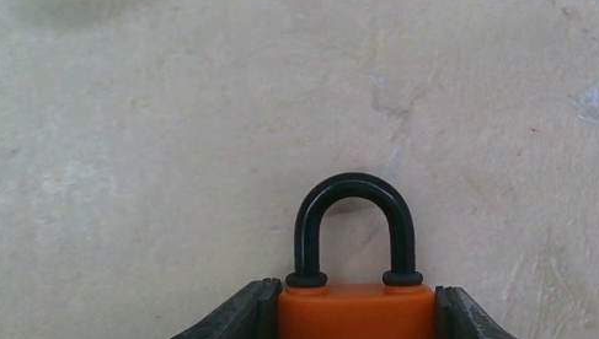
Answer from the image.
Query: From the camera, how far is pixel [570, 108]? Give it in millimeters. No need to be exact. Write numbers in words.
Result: One hundred fifty-eight millimetres
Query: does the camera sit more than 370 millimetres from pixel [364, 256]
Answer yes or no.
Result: No
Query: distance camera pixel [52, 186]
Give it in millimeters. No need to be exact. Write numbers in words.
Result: One hundred fifty-six millimetres
